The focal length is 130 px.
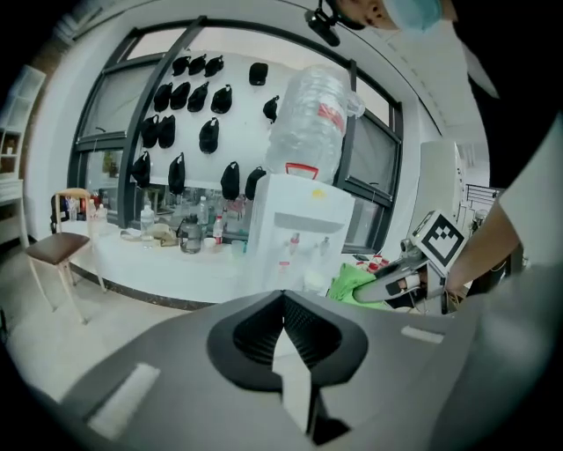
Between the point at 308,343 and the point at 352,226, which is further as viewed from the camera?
the point at 352,226

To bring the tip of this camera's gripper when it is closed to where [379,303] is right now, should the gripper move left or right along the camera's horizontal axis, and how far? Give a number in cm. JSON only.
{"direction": "right", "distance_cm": 15.1}

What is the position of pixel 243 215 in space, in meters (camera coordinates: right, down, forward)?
(-0.294, -0.077, 0.997)

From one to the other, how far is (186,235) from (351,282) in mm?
788

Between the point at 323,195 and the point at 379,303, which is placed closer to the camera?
the point at 379,303

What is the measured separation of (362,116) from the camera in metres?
0.98

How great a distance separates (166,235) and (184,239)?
0.480ft

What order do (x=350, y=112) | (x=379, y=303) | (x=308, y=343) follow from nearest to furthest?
(x=308, y=343)
(x=379, y=303)
(x=350, y=112)

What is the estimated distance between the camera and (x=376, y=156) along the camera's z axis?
113.5 cm

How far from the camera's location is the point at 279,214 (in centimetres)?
34.0

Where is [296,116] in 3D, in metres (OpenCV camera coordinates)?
(0.046, -0.341, 0.346)

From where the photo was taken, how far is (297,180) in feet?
1.08

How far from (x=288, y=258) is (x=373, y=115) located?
1700mm

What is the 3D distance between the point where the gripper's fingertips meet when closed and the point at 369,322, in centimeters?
6.8

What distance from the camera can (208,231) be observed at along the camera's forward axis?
2.752ft

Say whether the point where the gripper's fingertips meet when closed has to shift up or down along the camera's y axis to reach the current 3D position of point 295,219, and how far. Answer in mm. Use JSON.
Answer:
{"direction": "up", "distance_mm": 69}

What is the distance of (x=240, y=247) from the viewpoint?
2.557 ft

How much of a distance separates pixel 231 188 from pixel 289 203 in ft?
2.12

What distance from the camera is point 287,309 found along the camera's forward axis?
9.5cm

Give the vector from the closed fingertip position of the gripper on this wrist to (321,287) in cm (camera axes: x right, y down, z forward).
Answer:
(12.0, 14.5, 28.0)

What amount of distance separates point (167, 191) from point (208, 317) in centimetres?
113.5

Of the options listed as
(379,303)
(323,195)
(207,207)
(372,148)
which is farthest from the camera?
(372,148)

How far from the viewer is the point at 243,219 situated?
1.01 metres

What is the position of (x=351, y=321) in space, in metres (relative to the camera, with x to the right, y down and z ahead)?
(0.039, 0.053, 0.059)

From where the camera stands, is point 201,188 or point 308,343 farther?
point 201,188

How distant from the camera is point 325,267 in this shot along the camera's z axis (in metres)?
0.45

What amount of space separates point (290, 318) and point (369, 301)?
16.1cm
